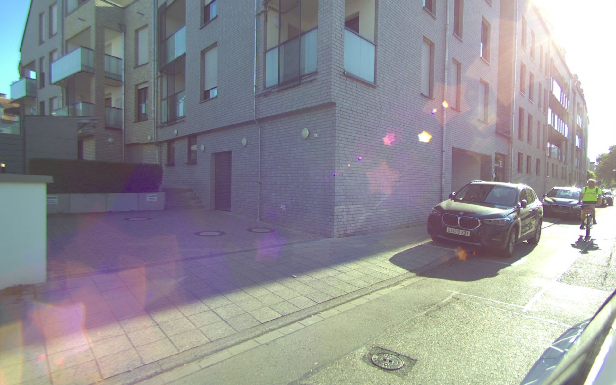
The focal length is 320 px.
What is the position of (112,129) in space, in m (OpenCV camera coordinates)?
(-10.70, -3.19, 17.79)

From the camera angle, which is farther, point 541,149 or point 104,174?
point 541,149

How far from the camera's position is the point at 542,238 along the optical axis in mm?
9683

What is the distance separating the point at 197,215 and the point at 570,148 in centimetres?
4288

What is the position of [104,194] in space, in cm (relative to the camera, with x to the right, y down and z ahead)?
(-667, 18, 1065)

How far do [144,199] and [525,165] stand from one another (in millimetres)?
23242

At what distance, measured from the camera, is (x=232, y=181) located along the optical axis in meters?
11.5

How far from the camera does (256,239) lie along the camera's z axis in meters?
7.31

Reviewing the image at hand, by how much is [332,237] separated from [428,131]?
6.09 metres

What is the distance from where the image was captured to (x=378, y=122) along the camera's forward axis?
928 cm

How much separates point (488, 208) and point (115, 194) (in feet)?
36.9

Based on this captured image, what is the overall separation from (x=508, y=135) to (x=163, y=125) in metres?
19.4

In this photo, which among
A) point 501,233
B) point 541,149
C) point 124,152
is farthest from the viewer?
point 541,149

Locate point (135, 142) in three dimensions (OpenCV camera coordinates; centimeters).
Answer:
(-931, -246, 1765)

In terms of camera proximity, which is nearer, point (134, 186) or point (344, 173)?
point (344, 173)

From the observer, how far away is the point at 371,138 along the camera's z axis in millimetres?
9043

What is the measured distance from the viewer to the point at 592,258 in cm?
684

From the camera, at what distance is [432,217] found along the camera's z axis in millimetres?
7737

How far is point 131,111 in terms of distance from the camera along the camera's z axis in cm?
1768

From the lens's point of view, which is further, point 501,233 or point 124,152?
point 124,152

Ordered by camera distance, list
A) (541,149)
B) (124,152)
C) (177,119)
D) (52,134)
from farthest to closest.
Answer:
(541,149) → (124,152) → (177,119) → (52,134)

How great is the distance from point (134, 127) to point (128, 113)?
1022 millimetres

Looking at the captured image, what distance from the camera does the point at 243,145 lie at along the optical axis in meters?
10.9
